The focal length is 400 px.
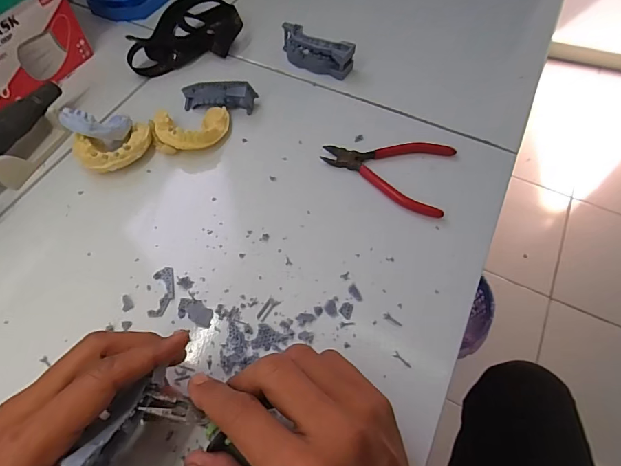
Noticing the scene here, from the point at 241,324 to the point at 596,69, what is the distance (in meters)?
1.807

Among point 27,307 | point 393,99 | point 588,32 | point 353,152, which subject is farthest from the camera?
point 588,32

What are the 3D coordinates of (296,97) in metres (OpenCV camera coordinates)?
(-0.015, -0.148, 0.438)

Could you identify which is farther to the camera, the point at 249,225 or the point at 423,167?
the point at 423,167

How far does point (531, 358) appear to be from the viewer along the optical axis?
3.494ft

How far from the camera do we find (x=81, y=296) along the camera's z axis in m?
0.320

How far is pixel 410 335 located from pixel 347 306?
2.06 inches

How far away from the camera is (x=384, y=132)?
41.2cm

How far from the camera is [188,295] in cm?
32.3

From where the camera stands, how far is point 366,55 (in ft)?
1.580

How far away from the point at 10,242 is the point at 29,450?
0.216 metres

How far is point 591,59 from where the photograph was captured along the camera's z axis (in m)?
1.518

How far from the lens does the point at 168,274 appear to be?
13.04 inches

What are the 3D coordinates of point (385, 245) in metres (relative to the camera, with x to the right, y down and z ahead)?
(0.065, 0.011, 0.347)

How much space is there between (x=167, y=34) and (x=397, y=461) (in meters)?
0.488

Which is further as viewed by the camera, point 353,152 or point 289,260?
point 353,152

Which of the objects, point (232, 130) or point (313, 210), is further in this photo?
point (232, 130)

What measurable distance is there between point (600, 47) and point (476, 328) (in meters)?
1.140

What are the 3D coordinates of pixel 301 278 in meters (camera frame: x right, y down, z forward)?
(-0.007, 0.037, 0.332)

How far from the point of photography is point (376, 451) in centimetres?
20.3

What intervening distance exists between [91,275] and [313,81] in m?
0.303

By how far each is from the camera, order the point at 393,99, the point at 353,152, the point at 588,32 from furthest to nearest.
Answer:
the point at 588,32, the point at 393,99, the point at 353,152

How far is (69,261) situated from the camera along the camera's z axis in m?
0.337
